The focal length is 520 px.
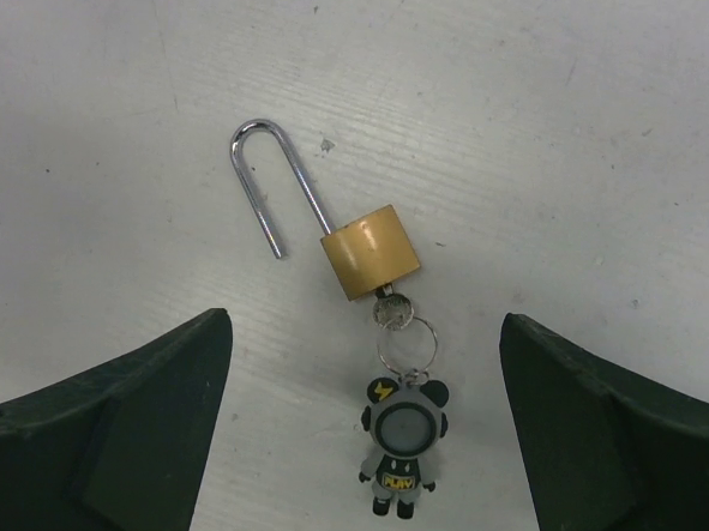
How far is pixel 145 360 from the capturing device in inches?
4.13

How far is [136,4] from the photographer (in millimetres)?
205

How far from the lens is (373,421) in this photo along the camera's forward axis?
0.186 m

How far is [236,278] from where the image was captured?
20.8cm

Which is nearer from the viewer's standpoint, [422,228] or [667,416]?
[667,416]

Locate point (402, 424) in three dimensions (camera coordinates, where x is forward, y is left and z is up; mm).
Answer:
(185, -17, -57)

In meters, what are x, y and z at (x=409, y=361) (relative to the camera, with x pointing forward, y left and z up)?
(0.204, -0.022, -0.037)

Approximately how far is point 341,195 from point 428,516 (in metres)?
0.132

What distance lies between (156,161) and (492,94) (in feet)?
0.437

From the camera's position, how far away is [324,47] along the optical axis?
0.651 ft

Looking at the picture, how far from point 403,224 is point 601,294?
0.080 m

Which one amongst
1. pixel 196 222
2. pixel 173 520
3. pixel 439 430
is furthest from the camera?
pixel 196 222

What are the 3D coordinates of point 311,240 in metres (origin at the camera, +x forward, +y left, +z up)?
(0.204, 0.017, 0.010)

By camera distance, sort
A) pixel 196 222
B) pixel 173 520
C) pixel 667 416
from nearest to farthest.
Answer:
pixel 667 416, pixel 173 520, pixel 196 222

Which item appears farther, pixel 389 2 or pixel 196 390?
pixel 389 2

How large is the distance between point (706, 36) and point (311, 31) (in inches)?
5.79

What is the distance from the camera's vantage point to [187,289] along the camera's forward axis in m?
0.211

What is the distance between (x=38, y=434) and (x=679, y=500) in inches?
3.19

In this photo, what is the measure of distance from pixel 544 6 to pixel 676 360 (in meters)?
0.143

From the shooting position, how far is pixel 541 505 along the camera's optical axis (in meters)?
0.115

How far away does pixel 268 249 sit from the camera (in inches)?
8.12

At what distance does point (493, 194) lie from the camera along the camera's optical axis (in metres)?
0.196

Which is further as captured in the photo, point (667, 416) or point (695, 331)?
point (695, 331)
